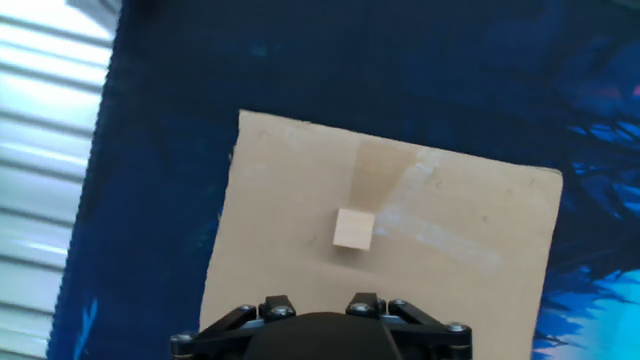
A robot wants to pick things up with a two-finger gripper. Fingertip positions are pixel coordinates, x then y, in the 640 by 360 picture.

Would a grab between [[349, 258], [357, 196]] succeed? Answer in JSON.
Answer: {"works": true}

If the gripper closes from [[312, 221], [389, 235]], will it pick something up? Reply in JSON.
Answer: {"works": true}

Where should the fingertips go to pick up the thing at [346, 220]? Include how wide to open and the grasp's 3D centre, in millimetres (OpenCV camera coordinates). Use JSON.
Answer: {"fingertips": [[321, 222], [380, 231]], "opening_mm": 52, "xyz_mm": [24, 36, 393]}

